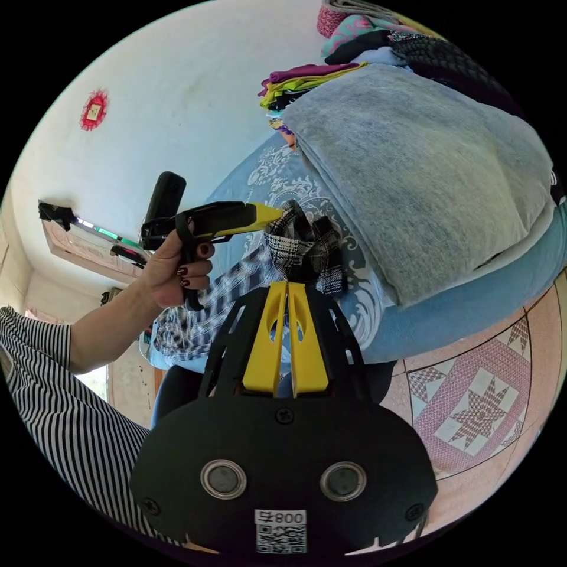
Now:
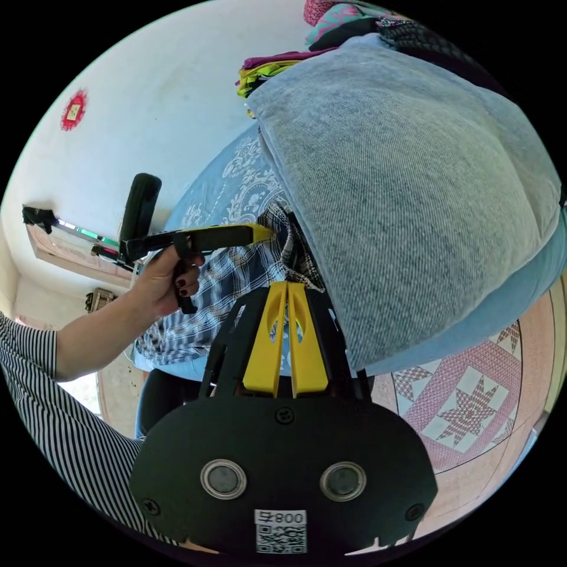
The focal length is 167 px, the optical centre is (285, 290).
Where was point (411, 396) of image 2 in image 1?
[425, 397]
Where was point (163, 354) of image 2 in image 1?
[187, 350]
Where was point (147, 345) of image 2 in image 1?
[166, 342]
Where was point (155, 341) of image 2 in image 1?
[177, 338]
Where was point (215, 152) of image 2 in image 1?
[238, 160]
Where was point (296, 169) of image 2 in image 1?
[351, 185]
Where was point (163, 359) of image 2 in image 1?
[186, 356]
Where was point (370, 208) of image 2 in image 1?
[403, 213]
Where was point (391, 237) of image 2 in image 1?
[416, 230]
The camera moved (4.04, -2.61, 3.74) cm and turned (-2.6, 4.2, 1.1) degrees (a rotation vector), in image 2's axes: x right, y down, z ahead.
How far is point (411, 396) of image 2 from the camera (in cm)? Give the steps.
In image 1: (425, 397)
Lens distortion: too large to triangulate
Depth ≈ 56.3 cm
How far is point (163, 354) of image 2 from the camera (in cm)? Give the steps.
In image 1: (187, 350)
Lens distortion: too large to triangulate
Depth ≈ 48.3 cm
